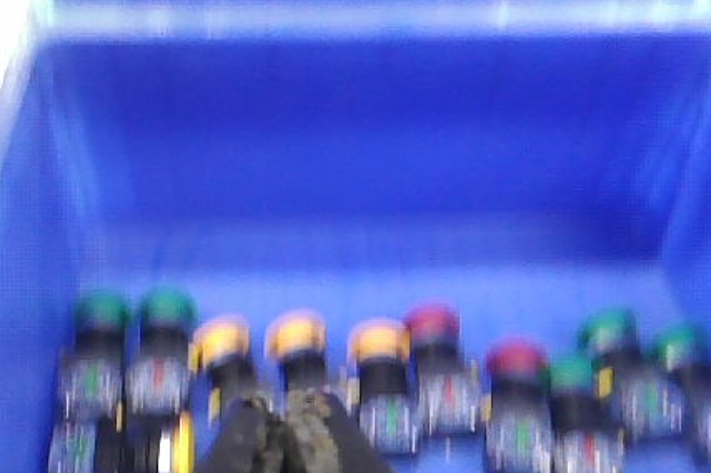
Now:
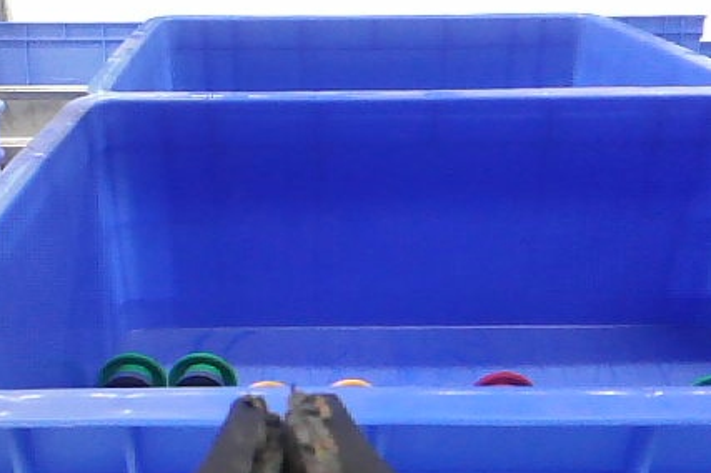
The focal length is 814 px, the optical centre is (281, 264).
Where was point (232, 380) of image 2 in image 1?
[194, 318]
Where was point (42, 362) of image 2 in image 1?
[25, 353]
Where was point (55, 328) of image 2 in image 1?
[32, 310]
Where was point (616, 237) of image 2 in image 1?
[555, 151]
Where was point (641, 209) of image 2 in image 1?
[581, 128]
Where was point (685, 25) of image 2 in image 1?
out of view
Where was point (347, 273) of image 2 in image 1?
[299, 184]
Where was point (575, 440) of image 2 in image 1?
out of view
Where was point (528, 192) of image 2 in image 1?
[475, 116]
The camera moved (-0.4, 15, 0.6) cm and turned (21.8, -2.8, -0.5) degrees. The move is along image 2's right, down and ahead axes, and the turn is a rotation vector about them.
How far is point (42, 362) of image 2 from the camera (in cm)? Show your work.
Same point in image 1: (25, 353)
Lens distortion: small
Without the rotation = (25, 353) rotated by (-21.8, 2.8, 0.5) degrees = (37, 691)
Shift in y = 691 - 362 = 329 px
Pixels from centre = 691 - 264 = 427 px
Depth = (focal length * move down - pixels from centre * move ahead) / shift = (814 * 15 - 427 * 0.6) / 329 = (12210 - 256.2) / 329 = 11953.8 / 329 = 36.3 cm
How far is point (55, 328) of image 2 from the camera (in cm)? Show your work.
Same point in image 1: (32, 310)
Lens distortion: small
Without the rotation = (32, 310) rotated by (-21.8, 2.8, 0.5) degrees = (51, 639)
Shift in y = 639 - 328 = 311 px
Pixels from centre = 639 - 264 = 375 px
Depth = (focal length * move down - pixels from centre * move ahead) / shift = (814 * 15 - 375 * 0.6) / 311 = (12210 - 225) / 311 = 11985 / 311 = 38.5 cm
